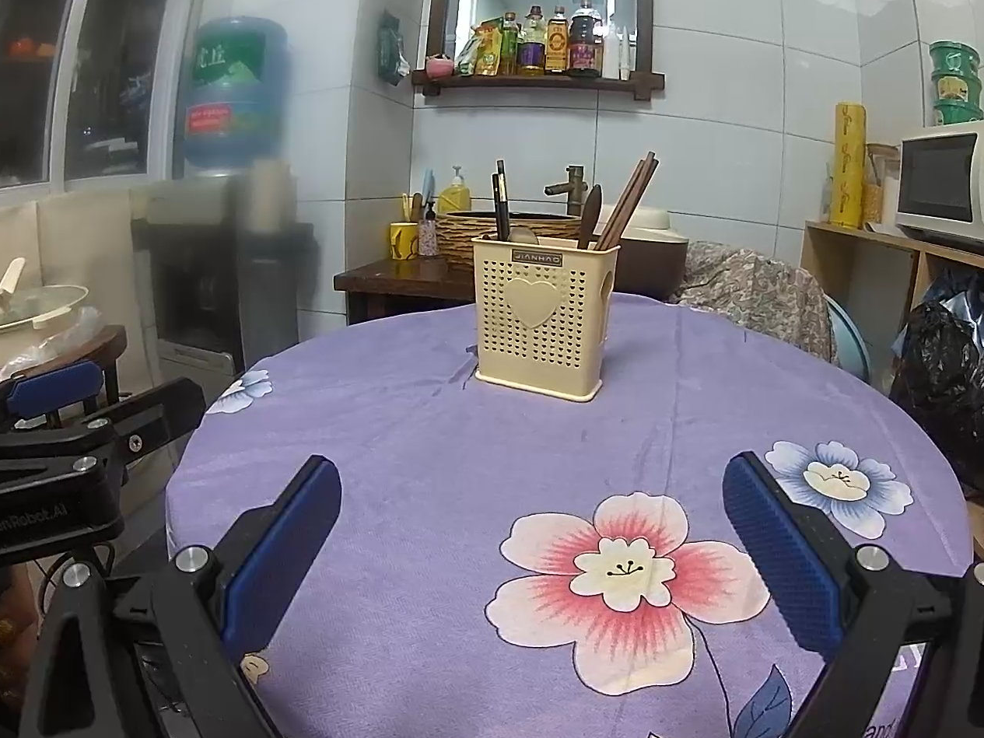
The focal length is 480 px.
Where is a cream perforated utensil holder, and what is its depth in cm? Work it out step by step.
Pixel: (541, 301)
Opposite edges: (477, 308), (606, 324)
Size in the image = √((606 − 477)² + (324 − 308)²) = 130 px
Actual size ≈ 13.4 cm
Depth = focal length × actual size ÷ size in the image = 480 × 13.4 ÷ 130 = 49.5 cm
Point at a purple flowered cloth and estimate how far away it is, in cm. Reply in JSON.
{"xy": [533, 627], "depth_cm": 20.9}
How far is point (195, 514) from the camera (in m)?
0.252
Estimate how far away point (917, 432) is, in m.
0.387
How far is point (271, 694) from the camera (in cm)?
14.3
